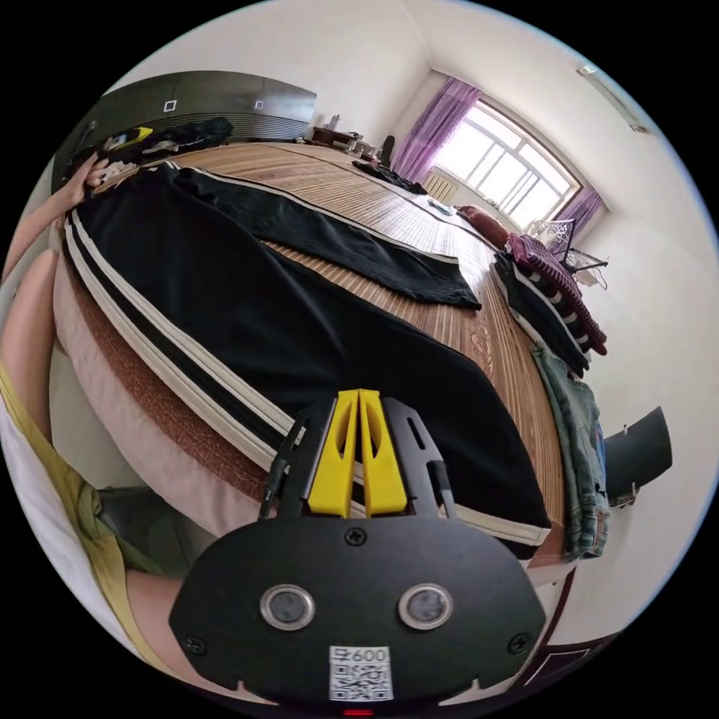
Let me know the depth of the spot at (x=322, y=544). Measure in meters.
0.041
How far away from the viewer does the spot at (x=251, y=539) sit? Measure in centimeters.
3.9
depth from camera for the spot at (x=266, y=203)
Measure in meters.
0.331
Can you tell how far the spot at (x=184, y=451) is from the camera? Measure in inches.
4.7
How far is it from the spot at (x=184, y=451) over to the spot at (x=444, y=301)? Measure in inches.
16.1
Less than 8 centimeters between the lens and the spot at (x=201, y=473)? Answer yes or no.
no
